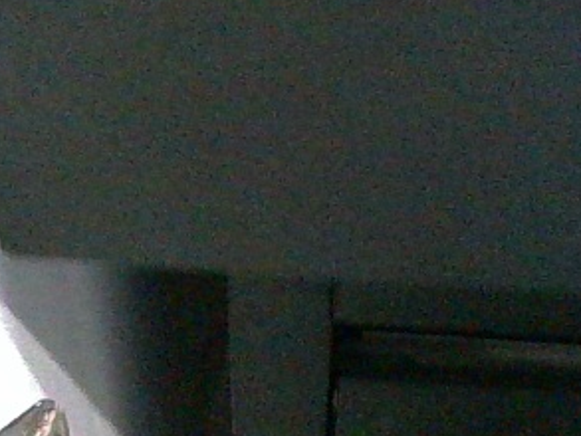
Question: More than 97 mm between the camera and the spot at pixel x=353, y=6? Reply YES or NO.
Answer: YES

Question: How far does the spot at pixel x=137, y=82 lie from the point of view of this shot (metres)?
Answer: About 0.192 m.

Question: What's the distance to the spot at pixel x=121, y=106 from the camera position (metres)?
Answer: 0.195 m.

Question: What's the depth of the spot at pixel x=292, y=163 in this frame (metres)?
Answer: Approximately 0.198 m.

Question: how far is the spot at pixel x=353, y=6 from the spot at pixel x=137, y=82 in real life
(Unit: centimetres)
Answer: Just about 5.4 cm.

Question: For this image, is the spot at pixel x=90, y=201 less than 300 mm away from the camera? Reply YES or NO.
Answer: YES

